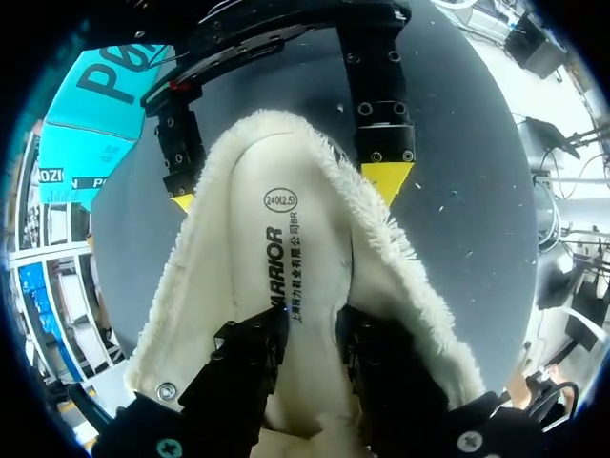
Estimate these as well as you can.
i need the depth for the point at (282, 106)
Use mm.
That's 115 mm.
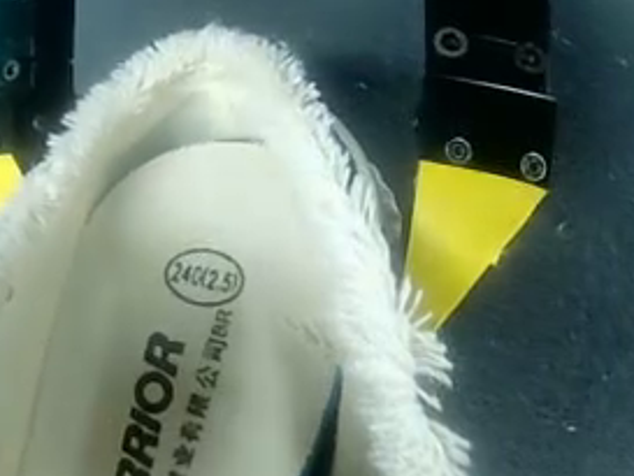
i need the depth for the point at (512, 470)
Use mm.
That's 98 mm.
